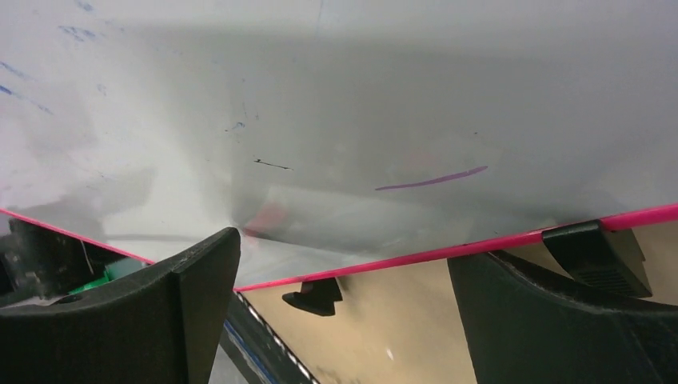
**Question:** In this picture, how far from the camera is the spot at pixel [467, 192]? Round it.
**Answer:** 11 cm

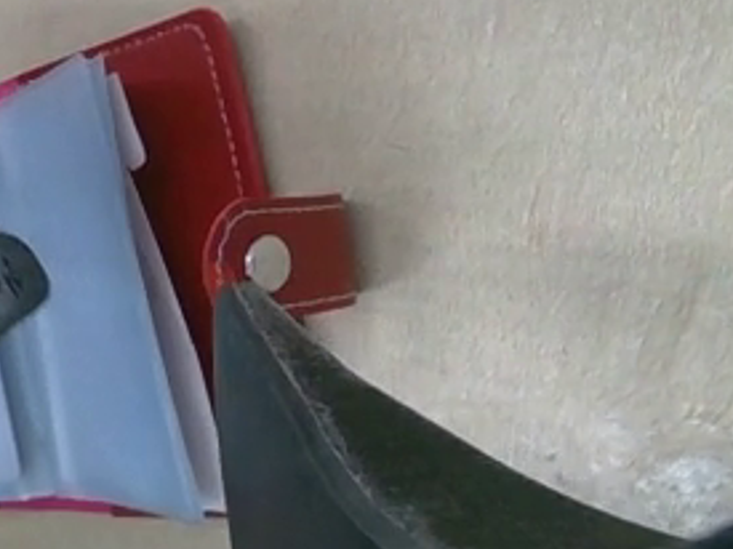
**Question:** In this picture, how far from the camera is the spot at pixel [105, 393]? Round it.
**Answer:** 25 cm

